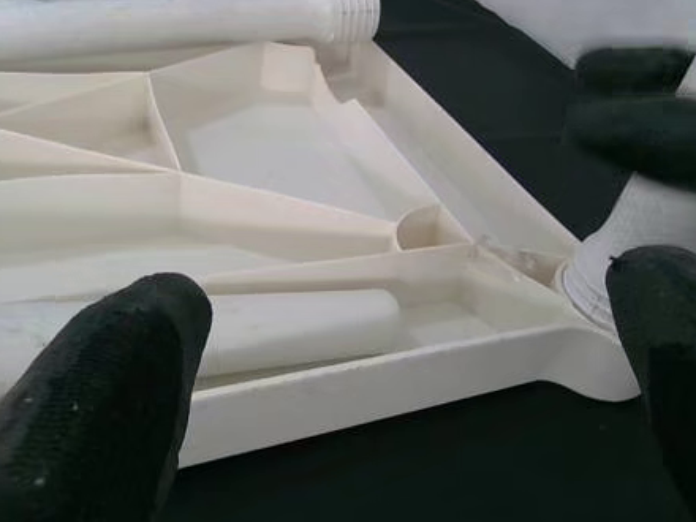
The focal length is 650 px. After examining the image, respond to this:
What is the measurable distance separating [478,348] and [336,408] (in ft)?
0.181

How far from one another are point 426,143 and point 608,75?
0.492 feet

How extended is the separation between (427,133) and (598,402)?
7.31 inches

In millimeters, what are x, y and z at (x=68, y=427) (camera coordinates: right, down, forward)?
(-28, 17, 66)

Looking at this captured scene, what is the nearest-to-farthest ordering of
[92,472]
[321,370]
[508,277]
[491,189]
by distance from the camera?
[92,472] → [321,370] → [508,277] → [491,189]

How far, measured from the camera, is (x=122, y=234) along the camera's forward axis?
276 millimetres

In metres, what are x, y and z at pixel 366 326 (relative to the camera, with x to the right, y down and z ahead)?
(0.007, 0.024, 0.242)

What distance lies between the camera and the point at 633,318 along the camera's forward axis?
91 millimetres

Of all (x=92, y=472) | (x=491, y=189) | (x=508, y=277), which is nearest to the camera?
(x=92, y=472)

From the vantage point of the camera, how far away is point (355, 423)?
22.5 centimetres

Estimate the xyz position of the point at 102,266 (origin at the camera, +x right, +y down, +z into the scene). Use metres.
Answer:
(-0.100, 0.002, 0.263)

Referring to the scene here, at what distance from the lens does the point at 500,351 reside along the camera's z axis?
9.33 inches

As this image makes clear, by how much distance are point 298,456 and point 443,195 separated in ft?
0.579

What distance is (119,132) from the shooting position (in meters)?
0.339

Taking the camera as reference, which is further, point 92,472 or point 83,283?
point 83,283

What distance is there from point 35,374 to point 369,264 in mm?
191

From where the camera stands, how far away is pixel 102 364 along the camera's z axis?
72mm

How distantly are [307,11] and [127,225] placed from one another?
0.208m

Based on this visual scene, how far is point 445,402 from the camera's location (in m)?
0.239

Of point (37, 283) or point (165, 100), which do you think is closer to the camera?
point (37, 283)

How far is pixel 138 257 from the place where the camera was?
272 mm

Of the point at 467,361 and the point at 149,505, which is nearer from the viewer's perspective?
the point at 149,505

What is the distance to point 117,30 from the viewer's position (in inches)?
14.28
